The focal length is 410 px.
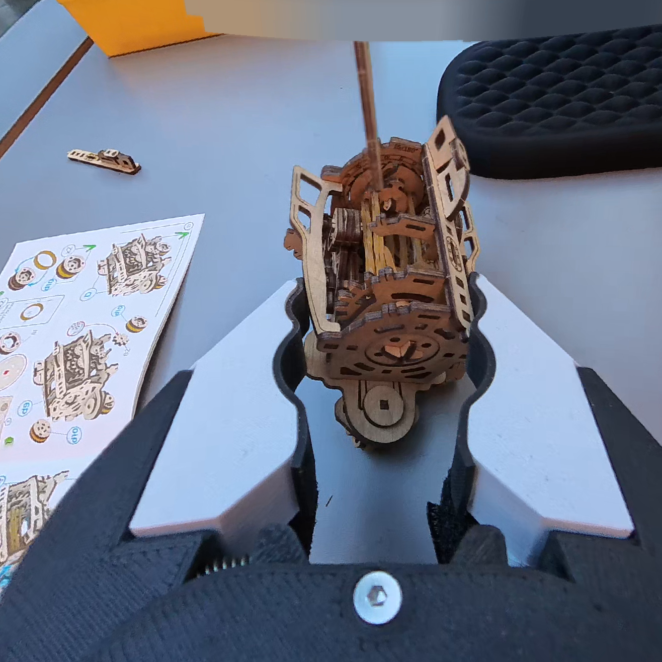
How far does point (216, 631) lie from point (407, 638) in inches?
0.88

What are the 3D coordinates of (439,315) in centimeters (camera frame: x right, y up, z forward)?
(3.1, 0.5, 11.0)

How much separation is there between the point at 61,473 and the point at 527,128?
0.936ft

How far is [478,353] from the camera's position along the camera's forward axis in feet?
0.328

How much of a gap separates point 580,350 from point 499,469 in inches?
4.71

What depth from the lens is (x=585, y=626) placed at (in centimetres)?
4.5

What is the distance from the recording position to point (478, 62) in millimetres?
243

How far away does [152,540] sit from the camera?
0.220 feet

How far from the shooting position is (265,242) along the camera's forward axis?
24.6 cm

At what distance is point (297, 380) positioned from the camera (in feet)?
0.372

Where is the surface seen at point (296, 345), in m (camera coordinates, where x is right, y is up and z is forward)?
(-0.008, -0.003, 0.107)

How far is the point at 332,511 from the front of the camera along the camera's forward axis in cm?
16.1

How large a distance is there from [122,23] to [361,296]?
1.489 ft

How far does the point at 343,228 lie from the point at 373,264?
0.020 meters

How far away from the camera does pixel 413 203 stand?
152 mm

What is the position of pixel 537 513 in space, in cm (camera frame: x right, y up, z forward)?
(3.2, -2.8, 6.0)

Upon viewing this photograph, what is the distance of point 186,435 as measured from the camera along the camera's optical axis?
0.082 metres

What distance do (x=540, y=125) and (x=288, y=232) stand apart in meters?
0.155
